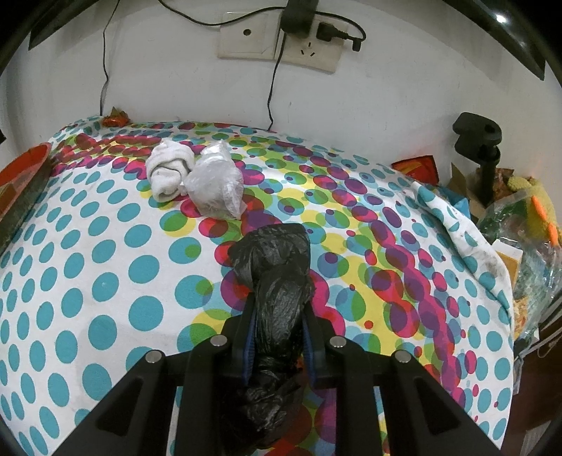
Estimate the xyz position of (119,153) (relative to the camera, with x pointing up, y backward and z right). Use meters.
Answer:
(0.126, -0.225, -0.223)

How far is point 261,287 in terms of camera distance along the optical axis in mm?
103

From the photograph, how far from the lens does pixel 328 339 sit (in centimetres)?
7.7

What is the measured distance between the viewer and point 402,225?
0.21 m

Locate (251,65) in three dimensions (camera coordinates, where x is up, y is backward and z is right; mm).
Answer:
(253, -230, -37)

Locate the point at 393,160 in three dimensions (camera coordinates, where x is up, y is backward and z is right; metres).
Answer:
(0.134, -0.300, 0.192)

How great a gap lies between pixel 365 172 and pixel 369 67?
0.16m

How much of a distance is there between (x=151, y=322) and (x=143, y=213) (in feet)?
0.34

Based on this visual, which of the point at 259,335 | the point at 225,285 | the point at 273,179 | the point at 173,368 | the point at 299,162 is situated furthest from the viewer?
the point at 299,162

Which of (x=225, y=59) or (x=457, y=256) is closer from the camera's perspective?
(x=457, y=256)

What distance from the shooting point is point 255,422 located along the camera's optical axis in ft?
0.20

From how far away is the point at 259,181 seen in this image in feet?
0.71

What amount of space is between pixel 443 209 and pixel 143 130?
0.46 m

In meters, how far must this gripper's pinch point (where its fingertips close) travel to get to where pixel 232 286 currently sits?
0.03

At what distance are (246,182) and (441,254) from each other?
0.23 m

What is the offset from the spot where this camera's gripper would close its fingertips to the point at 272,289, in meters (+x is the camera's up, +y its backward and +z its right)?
(0.014, 0.029, -0.003)

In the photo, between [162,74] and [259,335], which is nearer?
[259,335]

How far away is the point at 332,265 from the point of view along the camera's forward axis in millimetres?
160

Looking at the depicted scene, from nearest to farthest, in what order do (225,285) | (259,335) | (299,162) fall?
(259,335) → (225,285) → (299,162)

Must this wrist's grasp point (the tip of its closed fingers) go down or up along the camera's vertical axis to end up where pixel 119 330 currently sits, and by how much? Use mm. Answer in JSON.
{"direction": "down", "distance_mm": 19}

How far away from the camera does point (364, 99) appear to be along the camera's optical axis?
24.0 centimetres

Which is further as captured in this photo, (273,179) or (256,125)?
(256,125)

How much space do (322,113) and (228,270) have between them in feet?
0.87

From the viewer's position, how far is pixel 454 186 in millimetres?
278

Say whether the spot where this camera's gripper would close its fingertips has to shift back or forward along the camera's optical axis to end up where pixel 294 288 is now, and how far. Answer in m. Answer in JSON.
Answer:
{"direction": "back", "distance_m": 0.029}

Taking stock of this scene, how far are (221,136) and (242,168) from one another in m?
0.10

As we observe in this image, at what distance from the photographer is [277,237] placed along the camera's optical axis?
130 mm
